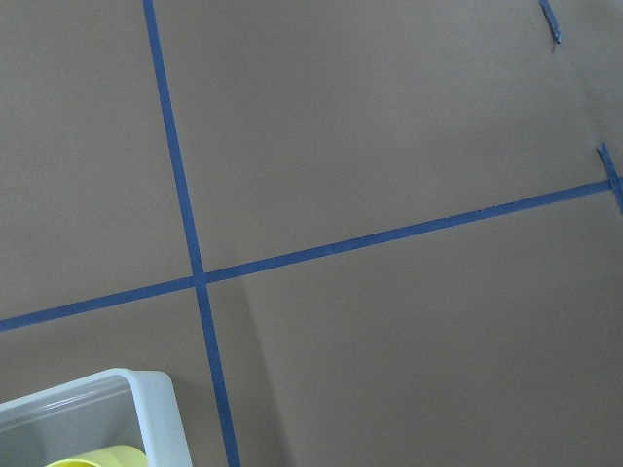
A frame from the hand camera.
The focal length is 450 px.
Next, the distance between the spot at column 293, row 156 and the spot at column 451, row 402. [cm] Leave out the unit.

26.4

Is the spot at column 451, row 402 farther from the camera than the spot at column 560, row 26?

no

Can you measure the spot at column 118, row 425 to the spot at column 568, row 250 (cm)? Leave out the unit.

42.8

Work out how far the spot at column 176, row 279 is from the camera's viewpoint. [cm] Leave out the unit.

40.9

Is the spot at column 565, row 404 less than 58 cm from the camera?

yes

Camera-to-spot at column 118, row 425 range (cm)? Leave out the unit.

37.9

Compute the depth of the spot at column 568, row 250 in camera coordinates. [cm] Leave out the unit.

42.0

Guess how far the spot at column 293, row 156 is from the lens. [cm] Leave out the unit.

43.5

